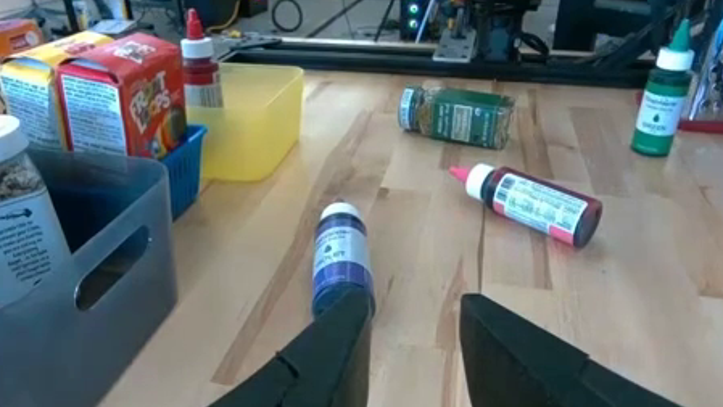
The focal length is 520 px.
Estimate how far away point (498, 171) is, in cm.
41.9
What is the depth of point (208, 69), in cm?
49.2
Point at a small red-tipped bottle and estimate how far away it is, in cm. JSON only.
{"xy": [533, 201], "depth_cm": 39.0}
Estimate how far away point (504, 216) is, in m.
0.43
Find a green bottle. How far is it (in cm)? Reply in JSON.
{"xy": [670, 79], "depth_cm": 48.4}
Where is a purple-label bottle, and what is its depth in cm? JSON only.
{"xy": [340, 258], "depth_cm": 31.0}
